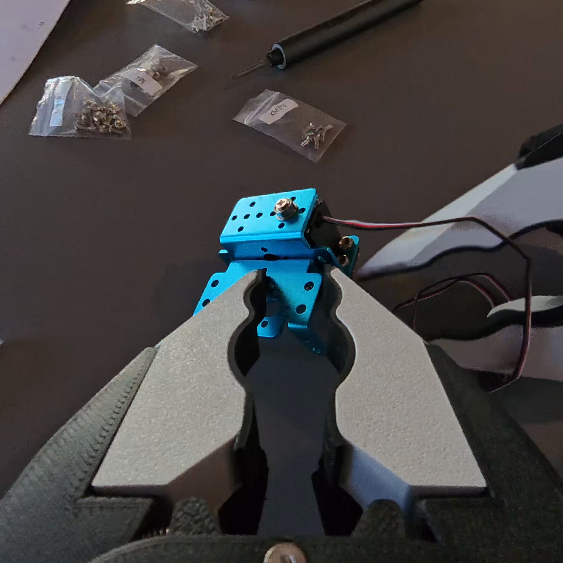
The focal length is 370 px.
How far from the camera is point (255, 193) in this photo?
224mm

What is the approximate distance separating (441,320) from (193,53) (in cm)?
25.2

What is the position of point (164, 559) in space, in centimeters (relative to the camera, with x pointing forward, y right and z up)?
(4.9, -1.6, -3.8)

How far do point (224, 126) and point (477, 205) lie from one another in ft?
0.581

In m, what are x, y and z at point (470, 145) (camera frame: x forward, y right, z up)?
(0.248, 0.126, 0.089)

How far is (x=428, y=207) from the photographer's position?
0.222 metres

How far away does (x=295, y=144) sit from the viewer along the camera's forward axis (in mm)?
242

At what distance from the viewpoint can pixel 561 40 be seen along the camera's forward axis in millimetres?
307

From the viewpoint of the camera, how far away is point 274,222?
0.505 ft

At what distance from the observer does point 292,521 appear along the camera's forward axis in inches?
5.65

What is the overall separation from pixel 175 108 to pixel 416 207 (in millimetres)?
168

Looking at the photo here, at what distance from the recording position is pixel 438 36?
304 mm

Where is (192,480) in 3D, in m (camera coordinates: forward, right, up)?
(0.064, -0.016, -0.035)

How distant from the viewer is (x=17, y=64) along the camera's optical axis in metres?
0.268

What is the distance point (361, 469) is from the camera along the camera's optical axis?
0.066 m
